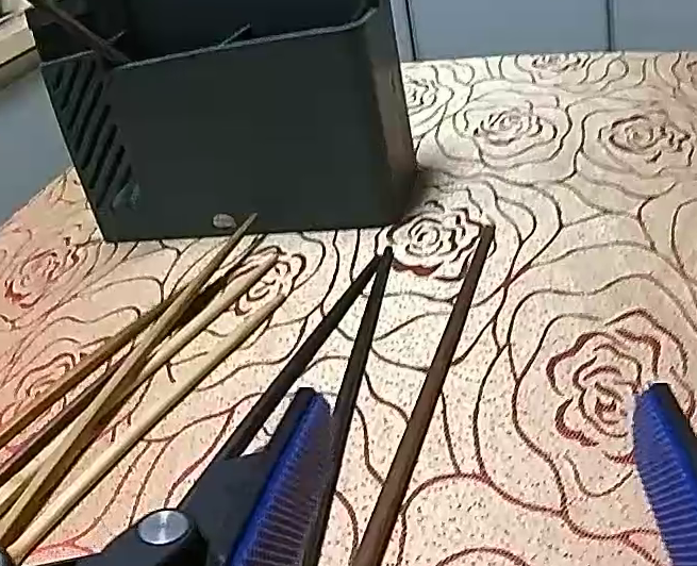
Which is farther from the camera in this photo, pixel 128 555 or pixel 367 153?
pixel 367 153

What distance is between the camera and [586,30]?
40.32 inches

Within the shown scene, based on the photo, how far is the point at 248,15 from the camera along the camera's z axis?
1.139 ft

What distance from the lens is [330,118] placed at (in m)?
0.327

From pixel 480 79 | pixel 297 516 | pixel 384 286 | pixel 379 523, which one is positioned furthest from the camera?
pixel 480 79

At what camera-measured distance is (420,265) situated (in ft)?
1.057

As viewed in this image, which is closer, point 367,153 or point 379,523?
point 379,523

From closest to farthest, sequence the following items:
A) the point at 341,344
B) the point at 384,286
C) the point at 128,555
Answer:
the point at 128,555, the point at 341,344, the point at 384,286

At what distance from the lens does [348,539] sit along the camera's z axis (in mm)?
203

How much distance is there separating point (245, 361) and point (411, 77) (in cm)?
36.4

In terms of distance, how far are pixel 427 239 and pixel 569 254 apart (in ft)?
0.250

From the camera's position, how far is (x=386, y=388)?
0.256m

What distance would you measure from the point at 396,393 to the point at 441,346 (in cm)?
2.8

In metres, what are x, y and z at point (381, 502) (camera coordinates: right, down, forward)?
(0.009, 0.072, 0.207)

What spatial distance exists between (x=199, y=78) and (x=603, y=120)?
269 mm

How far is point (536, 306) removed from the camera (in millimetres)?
276

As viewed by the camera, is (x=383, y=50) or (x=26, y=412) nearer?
(x=26, y=412)

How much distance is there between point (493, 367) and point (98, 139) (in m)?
0.272

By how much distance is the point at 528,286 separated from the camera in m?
0.288

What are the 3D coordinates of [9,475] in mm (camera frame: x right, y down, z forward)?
(-154, 85, 255)

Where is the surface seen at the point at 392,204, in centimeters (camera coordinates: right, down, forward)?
(2.3, -4.2, 35.5)

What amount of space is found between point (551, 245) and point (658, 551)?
17.5 cm

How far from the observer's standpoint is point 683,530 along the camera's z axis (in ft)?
0.270
